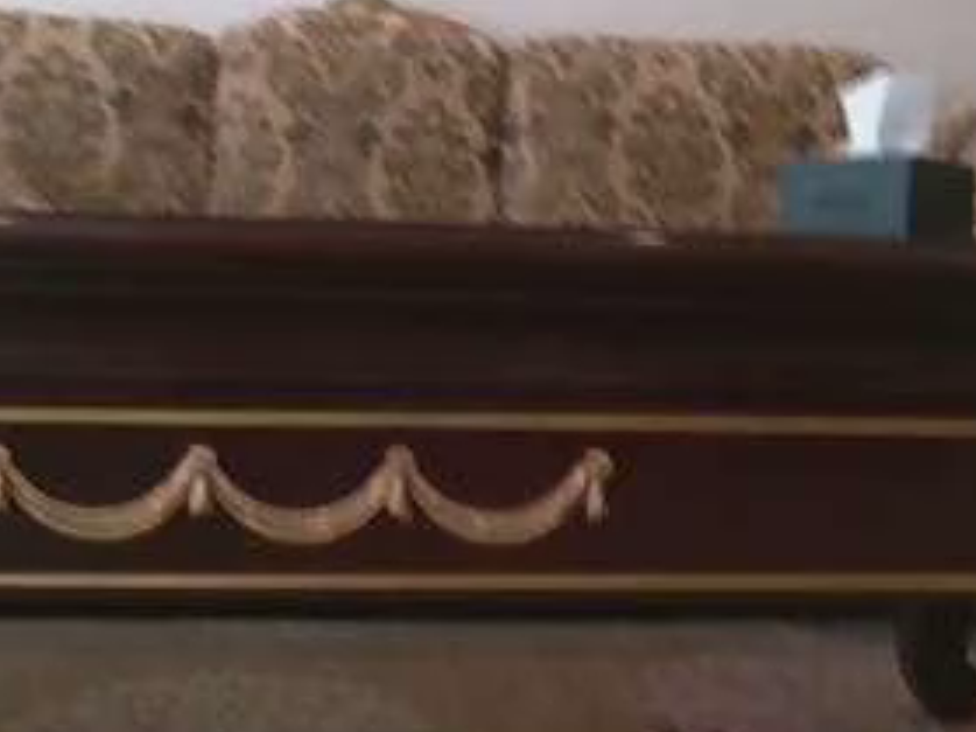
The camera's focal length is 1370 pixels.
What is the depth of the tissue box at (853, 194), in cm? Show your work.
Actual size ≈ 15.1 cm
Endpoints: (780, 188), (975, 205)
Size in the image = √((975 - 780)² + (205 - 188)²) = 196 px
Distance = focal length × actual size / size in the image = 1370 × 15.1 / 196 = 105.5 cm
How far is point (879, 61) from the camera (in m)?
2.474
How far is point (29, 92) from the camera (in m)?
2.284
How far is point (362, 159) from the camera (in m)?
2.346
